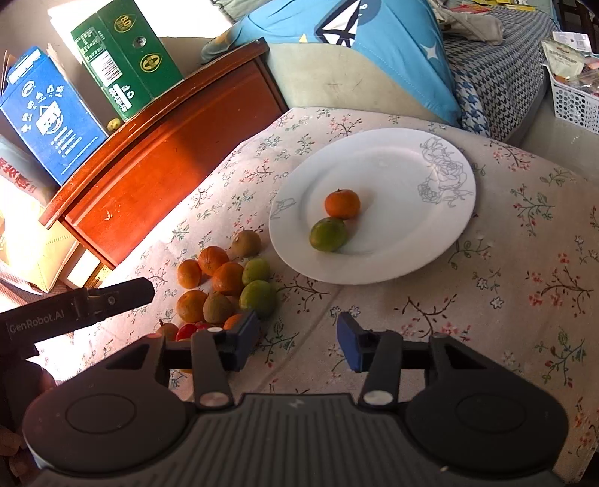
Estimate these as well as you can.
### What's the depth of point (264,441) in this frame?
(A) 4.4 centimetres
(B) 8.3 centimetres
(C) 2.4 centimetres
(A)

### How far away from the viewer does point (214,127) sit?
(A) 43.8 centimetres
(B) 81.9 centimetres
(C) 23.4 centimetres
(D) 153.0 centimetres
(A)

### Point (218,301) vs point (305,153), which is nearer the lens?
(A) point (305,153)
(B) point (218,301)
(B)

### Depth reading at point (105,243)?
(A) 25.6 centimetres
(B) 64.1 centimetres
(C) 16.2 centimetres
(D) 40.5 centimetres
(D)

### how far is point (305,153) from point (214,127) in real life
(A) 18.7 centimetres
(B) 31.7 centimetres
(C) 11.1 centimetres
(A)

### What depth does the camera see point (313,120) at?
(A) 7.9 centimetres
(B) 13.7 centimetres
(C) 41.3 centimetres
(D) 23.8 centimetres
(C)

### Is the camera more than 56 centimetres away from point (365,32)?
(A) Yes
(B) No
(B)

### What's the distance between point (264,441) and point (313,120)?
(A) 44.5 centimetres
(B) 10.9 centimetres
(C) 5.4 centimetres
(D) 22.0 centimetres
(A)

